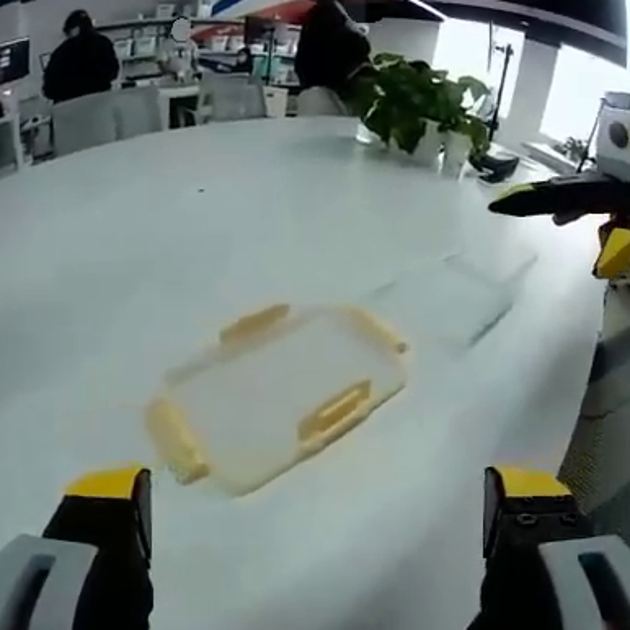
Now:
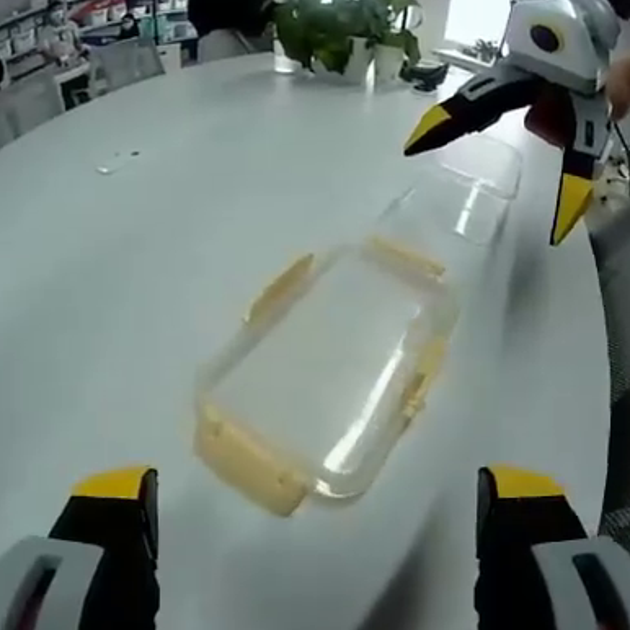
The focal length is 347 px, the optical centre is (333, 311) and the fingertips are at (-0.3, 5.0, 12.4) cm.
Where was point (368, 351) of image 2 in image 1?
[303, 395]
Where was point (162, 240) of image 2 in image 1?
[193, 264]
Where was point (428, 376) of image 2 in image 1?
[336, 426]
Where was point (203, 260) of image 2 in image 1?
[214, 290]
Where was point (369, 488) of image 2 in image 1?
[259, 490]
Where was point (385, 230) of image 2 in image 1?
[372, 304]
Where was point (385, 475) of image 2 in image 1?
[277, 486]
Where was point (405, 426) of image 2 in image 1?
[305, 457]
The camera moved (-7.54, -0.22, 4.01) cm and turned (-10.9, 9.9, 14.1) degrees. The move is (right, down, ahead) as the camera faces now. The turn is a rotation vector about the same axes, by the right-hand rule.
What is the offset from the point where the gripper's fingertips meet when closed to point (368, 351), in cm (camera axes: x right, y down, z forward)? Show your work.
Same point in image 1: (303, 395)
Lens distortion: small
Without the rotation = (303, 395) rotated by (10.9, -9.9, -14.1) degrees = (257, 341)
Shift in x = 257 - 368 = -111 px
Pixels from centre = 257 - 333 = -76 px
Depth = (focal length * move right - pixels from centre * move ahead) / shift = (347 * (-7.54) - (-76) * 4.01) / (-111) = (-2616.38 - (-304.76)) / (-111) = -2311.62 / (-111) = 20.8 cm
Right of the camera = (x - centre x) * depth / focal length = (368 - 333) * 20.8 / 347 = 2.1 cm
Down from the camera = (y - centre y) * depth / focal length = (351 - 311) * 20.8 / 347 = 2.4 cm
Offset = (right, down, depth) - fingertips = (2.1, 2.4, 20.8) - (-0.3, 5.0, 12.4) = (2.4, -2.6, 8.4) cm
Between the fingers? no
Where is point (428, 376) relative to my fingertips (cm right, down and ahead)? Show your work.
Same point in image 1: (336, 426)
Lens distortion: small
Without the rotation = (336, 426) rotated by (10.9, -9.9, -14.1) degrees = (296, 361)
Shift in x = 296 - 428 = -132 px
Pixels from centre = 296 - 333 = -37 px
Depth = (focal length * move right - pixels from centre * move ahead) / shift = (347 * (-7.54) - (-37) * 4.01) / (-132) = (-2616.38 - (-148.37)) / (-132) = -2468.01 / (-132) = 18.7 cm
Right of the camera ~ 5.3 cm
Down from the camera ~ 3.7 cm
Offset = (right, down, depth) - fingertips = (5.3, 3.7, 18.7) - (-0.3, 5.0, 12.4) = (5.6, -1.3, 6.3) cm
Between the fingers? no
